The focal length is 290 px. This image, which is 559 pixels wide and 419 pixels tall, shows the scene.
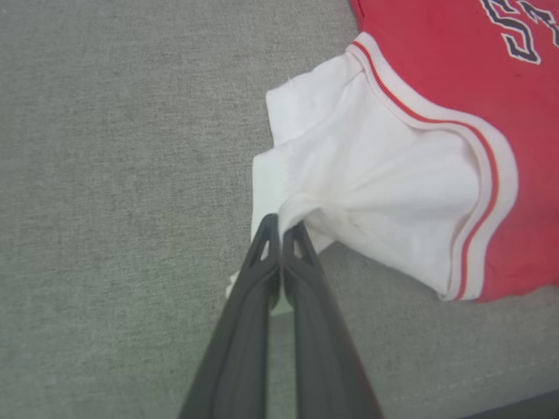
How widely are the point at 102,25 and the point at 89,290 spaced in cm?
15.6

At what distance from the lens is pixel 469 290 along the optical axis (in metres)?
0.129

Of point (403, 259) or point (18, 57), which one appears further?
point (18, 57)

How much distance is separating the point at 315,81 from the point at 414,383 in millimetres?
153

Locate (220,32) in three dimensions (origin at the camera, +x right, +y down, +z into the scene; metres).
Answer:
(-0.035, -0.106, 0.166)

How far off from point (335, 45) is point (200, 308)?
0.160 metres

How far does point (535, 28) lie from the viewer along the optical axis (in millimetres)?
171

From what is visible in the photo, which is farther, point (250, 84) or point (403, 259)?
point (250, 84)

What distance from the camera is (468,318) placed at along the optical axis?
0.128 meters

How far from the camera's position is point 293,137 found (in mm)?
139

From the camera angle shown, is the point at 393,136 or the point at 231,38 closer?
the point at 393,136

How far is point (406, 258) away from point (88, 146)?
6.36 inches

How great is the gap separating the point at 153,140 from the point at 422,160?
130 millimetres

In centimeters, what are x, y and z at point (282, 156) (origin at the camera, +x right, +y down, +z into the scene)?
(0.2, -2.5, 13.1)

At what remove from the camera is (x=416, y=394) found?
120 millimetres

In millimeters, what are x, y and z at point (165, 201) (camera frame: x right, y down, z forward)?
(-53, -4, 134)

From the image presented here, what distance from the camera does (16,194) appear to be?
0.442 feet

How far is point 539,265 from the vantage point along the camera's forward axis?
0.132 m

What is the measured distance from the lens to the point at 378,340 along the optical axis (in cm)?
12.5

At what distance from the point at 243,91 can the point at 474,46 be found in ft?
0.486

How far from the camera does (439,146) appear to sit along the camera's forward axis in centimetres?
12.9
